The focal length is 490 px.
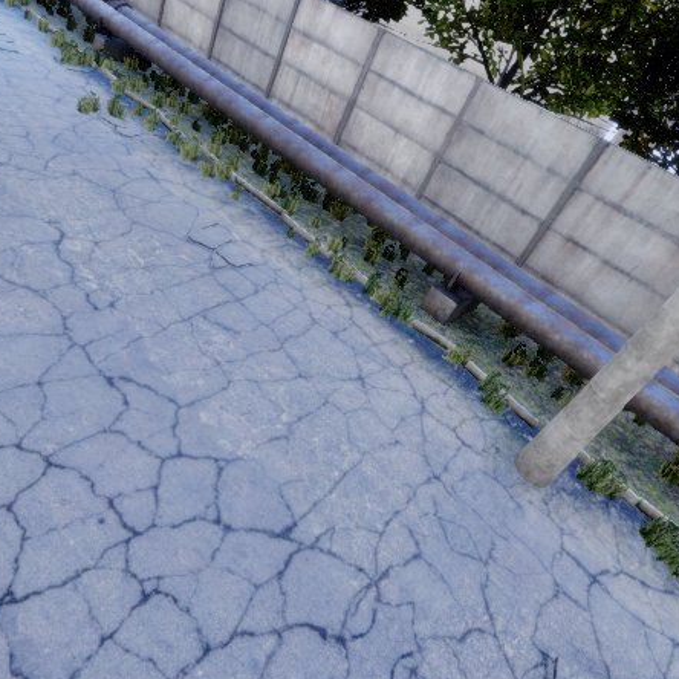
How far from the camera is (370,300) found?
864 cm

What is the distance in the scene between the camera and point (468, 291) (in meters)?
8.61

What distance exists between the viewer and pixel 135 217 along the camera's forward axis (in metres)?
7.57

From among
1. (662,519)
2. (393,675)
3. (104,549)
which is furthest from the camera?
(662,519)

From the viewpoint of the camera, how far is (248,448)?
17.0 ft

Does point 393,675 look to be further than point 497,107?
No

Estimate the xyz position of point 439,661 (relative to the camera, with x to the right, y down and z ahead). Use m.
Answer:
(0.82, 2.65, 4.42)

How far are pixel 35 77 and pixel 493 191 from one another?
10.6 m

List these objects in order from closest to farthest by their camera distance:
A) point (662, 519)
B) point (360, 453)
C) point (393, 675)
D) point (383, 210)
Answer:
point (393, 675) < point (360, 453) < point (662, 519) < point (383, 210)

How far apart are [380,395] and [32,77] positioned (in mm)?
10506

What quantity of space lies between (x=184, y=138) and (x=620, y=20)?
30.2 ft

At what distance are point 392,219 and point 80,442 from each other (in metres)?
6.50

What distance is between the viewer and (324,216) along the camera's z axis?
10.7 metres

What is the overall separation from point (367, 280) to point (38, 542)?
6178 mm

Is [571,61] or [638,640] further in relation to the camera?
[571,61]

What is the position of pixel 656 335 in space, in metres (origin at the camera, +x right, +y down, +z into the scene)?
(3.34, -0.08, 5.34)

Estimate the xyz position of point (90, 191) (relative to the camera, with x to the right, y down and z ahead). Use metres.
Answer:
(-4.06, -2.43, 7.62)

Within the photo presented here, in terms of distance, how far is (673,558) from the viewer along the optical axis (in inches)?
255

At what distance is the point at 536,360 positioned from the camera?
8880 millimetres

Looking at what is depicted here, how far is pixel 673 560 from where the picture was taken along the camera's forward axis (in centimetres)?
647

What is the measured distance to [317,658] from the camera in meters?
4.02

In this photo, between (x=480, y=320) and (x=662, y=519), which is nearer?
(x=662, y=519)

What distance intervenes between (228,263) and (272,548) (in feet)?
14.9
